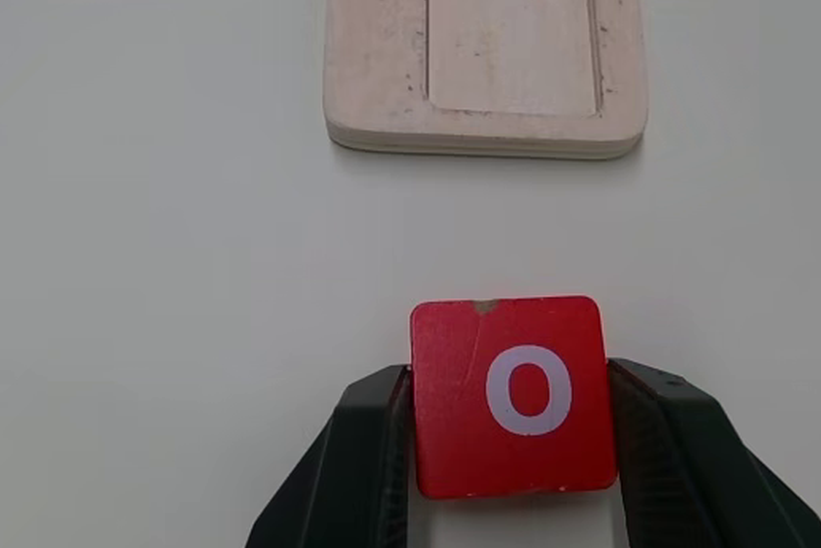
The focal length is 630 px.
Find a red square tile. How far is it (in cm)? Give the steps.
Location: (508, 372)
Opposite edges: (507, 300), (517, 493)
Span in pixels = sqrt((517 - 507)**2 + (493 - 300)**2) = 193 px
Physical span ~ 2.8 cm
Depth = focal length * physical span / span in pixels = 630 * 2.8 / 193 = 9.1 cm
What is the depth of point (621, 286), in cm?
11.4
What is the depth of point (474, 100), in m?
0.12
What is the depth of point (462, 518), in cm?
10.3
